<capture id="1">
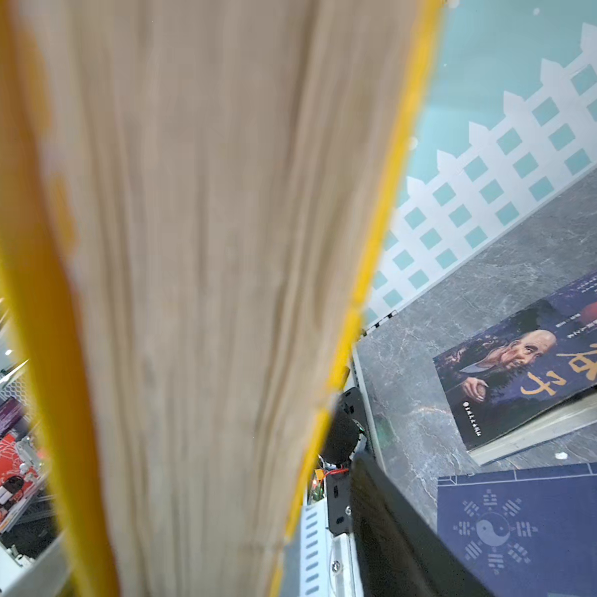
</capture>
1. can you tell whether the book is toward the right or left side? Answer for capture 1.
right
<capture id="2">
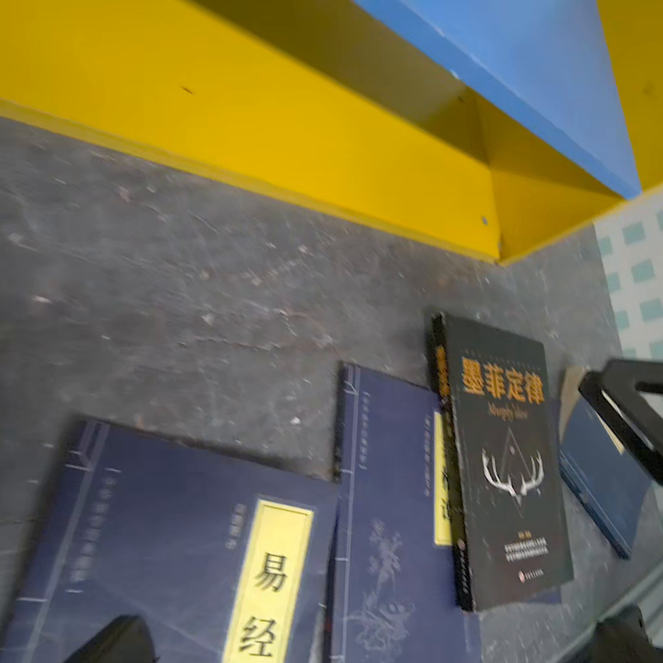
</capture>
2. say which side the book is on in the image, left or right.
right
